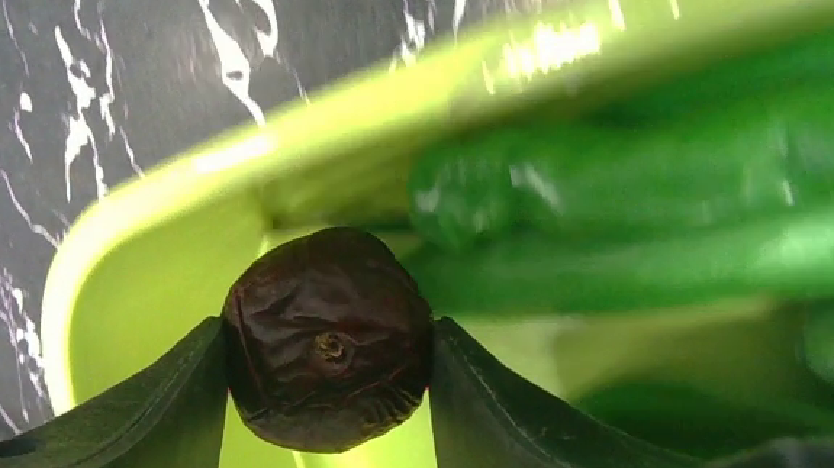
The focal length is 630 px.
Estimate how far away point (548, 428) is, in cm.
8.1
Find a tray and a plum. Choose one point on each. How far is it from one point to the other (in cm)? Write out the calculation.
Tray: at (144, 276), depth ~ 15.1 cm
Plum: at (324, 313), depth ~ 12.9 cm
Offset across the image ~ 4.4 cm
Depth offset = 15.1 - 12.9 = 2.2 cm
Distance = sqrt(offset across the image**2 + depth offset**2) = sqrt(4.4**2 + 2.2**2) = 4.9 cm
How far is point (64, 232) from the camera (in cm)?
25.6
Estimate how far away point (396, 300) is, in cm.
13.2
